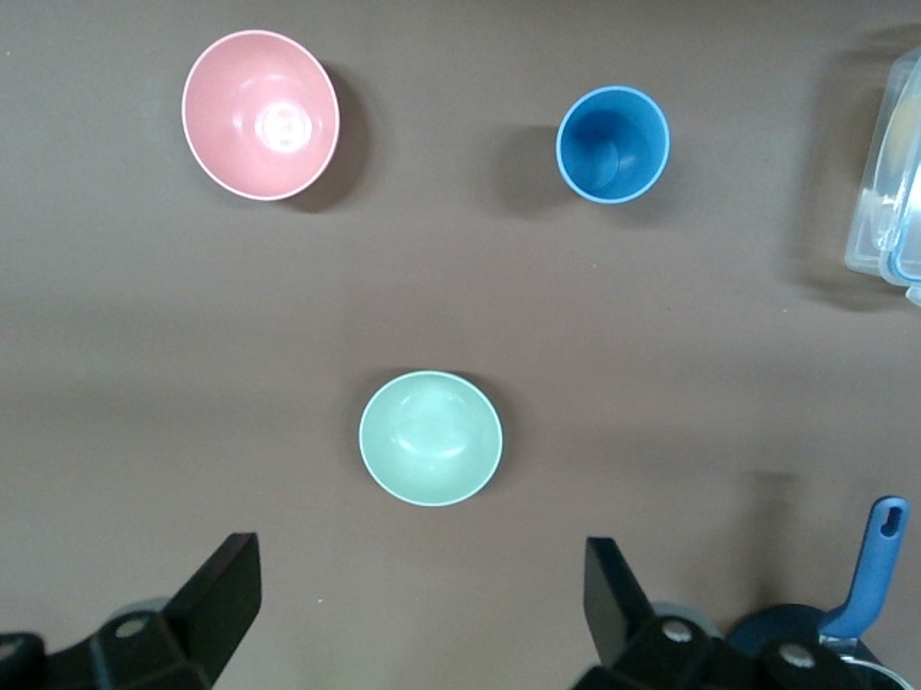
Query: How wide does the green bowl measure?
Result: 139 mm or so.
Query: Where along the depth axis is the green bowl, counting from the camera?
Result: I'd estimate 576 mm.
